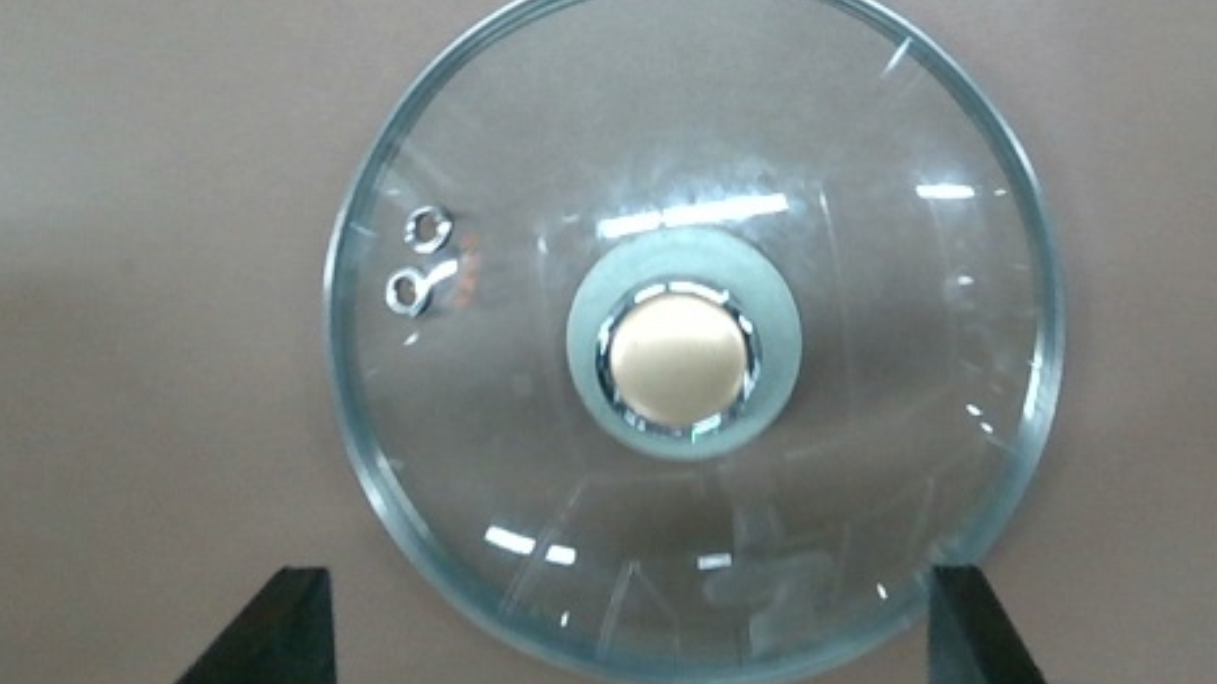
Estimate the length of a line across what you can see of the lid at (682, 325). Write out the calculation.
Actual span ≈ 23.9 cm
Endpoints: (330, 325), (1061, 325)
Span in pixels = 1061 − 330 = 731 px
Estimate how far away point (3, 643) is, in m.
0.338
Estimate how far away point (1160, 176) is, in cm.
32.8
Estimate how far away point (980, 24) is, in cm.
32.9
